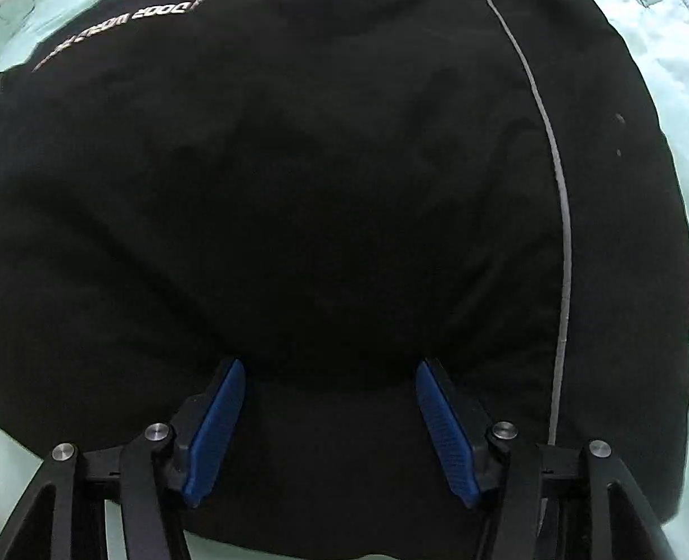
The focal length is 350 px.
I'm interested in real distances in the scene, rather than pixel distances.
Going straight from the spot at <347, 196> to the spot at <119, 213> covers 8.6 centimeters.
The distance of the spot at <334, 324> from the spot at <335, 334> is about 0.4 centimeters.
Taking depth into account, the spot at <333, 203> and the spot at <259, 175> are 2.8 centimeters apart.
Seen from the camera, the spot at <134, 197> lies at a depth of 11.1 centimeters.
